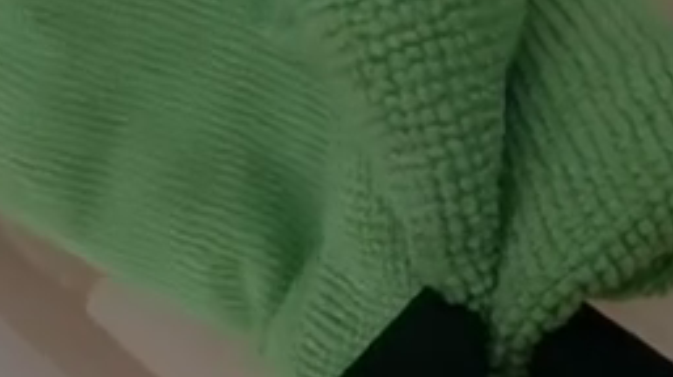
Question: Find how much deeper pixel column 297, row 134 is than pixel column 603, row 145 in this image.
[1] 3 cm
[2] 8 cm
[3] 14 cm
[4] 5 cm
Answer: [4]

Question: Which is farther out, pixel column 129, row 56 or pixel column 388, row 375?
[1] pixel column 388, row 375
[2] pixel column 129, row 56
Answer: [2]

Question: Checking: how far is pixel column 74, row 242 from my camera right now?
[1] 78 cm
[2] 17 cm
[3] 169 cm
[4] 36 cm
Answer: [2]

Question: Compute the depth of pixel column 140, row 90 in camera coordinates.
[1] 28 cm
[2] 9 cm
[3] 15 cm
Answer: [3]

Question: Looking at this photo, what's the depth of pixel column 168, row 161?
[1] 5 cm
[2] 9 cm
[3] 3 cm
[4] 15 cm
Answer: [4]

Question: How far is pixel column 297, row 134 located from pixel column 388, row 375?
[1] 15 cm
[2] 7 cm
Answer: [2]

